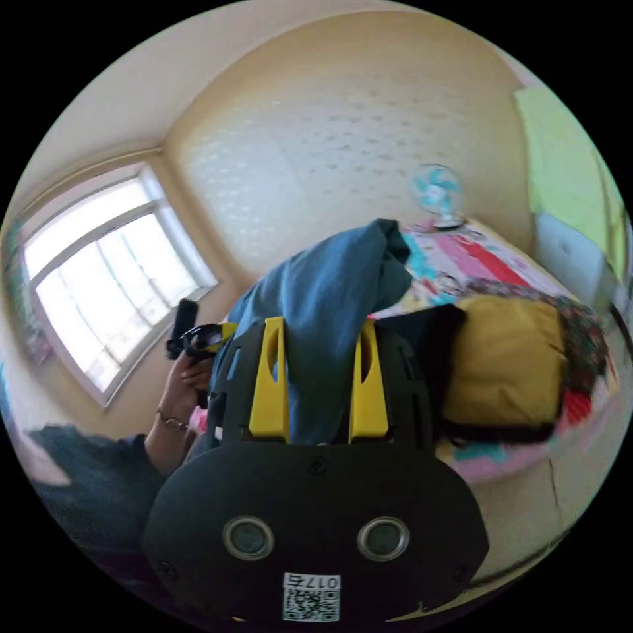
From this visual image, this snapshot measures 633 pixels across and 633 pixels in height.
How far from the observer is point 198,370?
0.255m

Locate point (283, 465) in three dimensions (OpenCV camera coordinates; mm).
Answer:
(-10, 41, 44)

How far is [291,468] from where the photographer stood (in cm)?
4.3

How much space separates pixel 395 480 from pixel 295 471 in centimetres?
2.9

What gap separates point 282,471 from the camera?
4.3 cm

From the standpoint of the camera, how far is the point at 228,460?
4.4cm

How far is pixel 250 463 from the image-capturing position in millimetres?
44

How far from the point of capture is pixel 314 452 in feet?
0.157

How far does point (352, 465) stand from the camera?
0.044m

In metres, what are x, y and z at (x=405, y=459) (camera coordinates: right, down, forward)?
(0.027, 0.041, 0.044)

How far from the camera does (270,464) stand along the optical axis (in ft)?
0.145

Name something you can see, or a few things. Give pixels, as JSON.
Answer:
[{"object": "yellow garment", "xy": [508, 363]}, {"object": "window", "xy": [100, 277]}]
